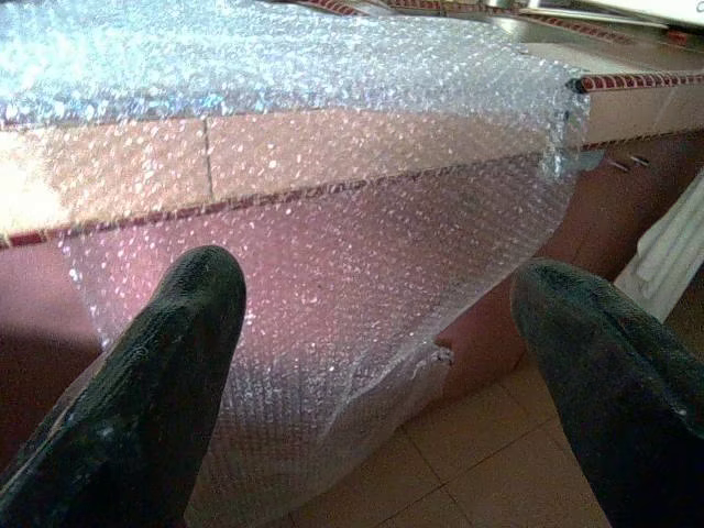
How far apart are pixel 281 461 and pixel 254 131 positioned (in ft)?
1.233

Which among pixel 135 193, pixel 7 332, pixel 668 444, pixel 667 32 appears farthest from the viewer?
pixel 667 32

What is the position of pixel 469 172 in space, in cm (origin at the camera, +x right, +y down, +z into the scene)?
(10.4, -8.1, 40.6)

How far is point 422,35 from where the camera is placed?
378 mm

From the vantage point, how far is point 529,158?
433mm

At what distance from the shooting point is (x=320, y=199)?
342 mm

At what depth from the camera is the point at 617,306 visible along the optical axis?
0.250ft

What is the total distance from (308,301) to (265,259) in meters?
0.066

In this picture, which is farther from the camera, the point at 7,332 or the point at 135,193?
the point at 7,332

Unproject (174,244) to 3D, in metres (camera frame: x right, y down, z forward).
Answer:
(-0.123, -0.011, 0.303)

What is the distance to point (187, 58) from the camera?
0.278m

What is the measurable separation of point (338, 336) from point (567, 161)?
29.1 centimetres

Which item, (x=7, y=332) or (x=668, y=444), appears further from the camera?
(x=7, y=332)

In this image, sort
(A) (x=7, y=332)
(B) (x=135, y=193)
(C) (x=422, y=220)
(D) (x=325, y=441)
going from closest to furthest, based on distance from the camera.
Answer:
(B) (x=135, y=193) → (A) (x=7, y=332) → (C) (x=422, y=220) → (D) (x=325, y=441)

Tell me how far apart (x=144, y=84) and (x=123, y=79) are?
1.2 centimetres

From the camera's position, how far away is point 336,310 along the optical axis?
1.358ft

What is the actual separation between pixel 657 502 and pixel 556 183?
443 millimetres

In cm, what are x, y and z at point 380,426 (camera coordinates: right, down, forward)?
(3.8, 24.9, 67.0)

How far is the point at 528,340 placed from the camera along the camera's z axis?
97 mm

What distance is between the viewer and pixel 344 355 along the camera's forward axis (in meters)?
0.456

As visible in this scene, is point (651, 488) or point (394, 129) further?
point (394, 129)

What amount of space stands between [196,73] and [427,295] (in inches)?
12.13

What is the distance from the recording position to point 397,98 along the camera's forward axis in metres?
0.317
